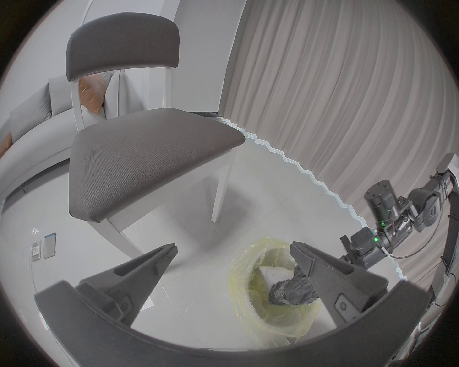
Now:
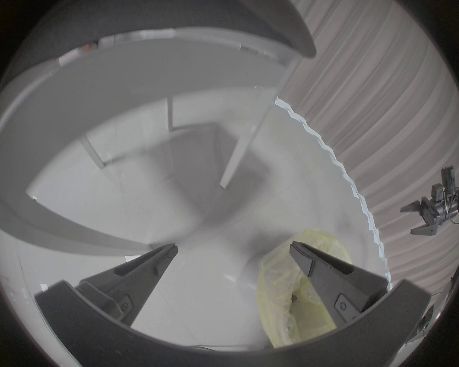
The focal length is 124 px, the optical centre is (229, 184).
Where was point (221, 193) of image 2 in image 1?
[213, 226]
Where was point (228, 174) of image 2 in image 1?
[215, 212]
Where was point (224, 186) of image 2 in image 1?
[214, 221]
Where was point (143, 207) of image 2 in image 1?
[155, 241]
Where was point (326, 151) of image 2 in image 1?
[306, 174]
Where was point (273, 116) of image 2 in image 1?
[253, 155]
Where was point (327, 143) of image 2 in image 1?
[305, 167]
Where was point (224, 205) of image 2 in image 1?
[216, 235]
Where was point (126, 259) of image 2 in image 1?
hidden
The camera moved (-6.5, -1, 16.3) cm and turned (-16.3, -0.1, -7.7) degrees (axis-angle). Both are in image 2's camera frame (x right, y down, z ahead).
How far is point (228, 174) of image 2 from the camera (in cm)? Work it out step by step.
Same point in image 1: (215, 212)
Lens distortion: small
Without the rotation = (215, 212) rotated by (16.3, 0.1, 7.7) degrees = (214, 174)
Shift in x = 214 − 228 = -14 px
Pixels from centre = 214 − 229 = -15 px
Depth = (focal length × move right − pixels from centre × move ahead) / shift = (124 × (-6.5) − (-15) × 16.3) / (-14) = (-806 − (-244.5)) / (-14) = -561.5 / (-14) = 40.1 cm
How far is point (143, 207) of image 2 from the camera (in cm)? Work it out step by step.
Same point in image 1: (155, 241)
Lens distortion: too large to triangulate
Estimated depth ≈ 34.2 cm
